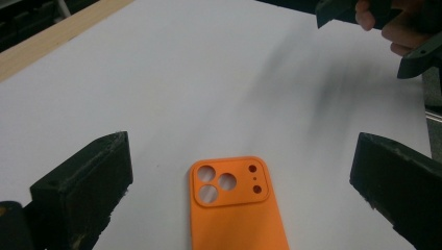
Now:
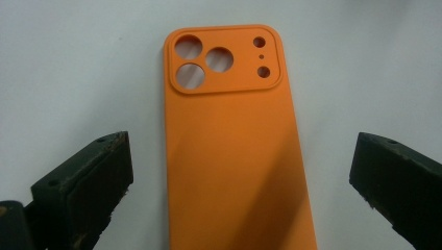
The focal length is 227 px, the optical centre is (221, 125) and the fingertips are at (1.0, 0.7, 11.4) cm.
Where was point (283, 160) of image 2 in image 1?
out of view
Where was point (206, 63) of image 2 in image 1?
[219, 184]
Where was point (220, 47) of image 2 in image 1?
[227, 173]
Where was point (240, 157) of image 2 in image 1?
out of view
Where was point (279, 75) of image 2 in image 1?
[268, 191]
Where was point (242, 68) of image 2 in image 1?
[242, 187]
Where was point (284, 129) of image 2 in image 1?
[274, 232]
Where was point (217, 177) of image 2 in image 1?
out of view
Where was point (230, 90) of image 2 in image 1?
[235, 203]
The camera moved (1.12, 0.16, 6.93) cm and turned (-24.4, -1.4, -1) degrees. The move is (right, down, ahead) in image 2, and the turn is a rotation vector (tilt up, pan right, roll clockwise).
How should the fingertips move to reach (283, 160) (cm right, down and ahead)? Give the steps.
In image 1: out of view, so can't triangulate
Estimated depth ≈ 12.3 cm
Right of the camera = (x - centre x) · depth / focal length = (283 - 221) · 12.3 / 227 = 3.4 cm
Down from the camera = (y - centre y) · depth / focal length = (160 - 125) · 12.3 / 227 = 1.9 cm
Offset = (right, down, depth) - fingertips = (3.4, 1.9, 12.3) - (1.0, 0.7, 11.4) = (2.4, 1.2, 0.9) cm
Between the fingers? maybe
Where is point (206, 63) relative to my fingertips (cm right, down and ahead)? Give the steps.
In image 1: (219, 184)
Lens distortion: small
Corrected for the turn = (219, 184) rotated by (24.4, 1.4, 1) degrees = (224, 86)
Disparity in y = 86 - 63 = 23 px
Pixels from centre = 86 - 125 = -39 px
Depth = (focal length · move down - pixels from centre · move ahead) / disparity = (227 · 0.16 - (-39) · 6.93) / 23 = (36.32 - (-270.27)) / 23 = 306.59 / 23 = 13.3 cm
Right of the camera = (x - centre x) · depth / focal length = (206 - 221) · 13.3 / 227 = -0.9 cm
Down from the camera = (y - centre y) · depth / focal length = (63 - 125) · 13.3 / 227 = -3.6 cm
Offset = (right, down, depth) - fingertips = (-0.9, -3.6, 13.3) - (1.0, 0.7, 11.4) = (-1.9, -4.3, 1.9) cm
Between the fingers? no
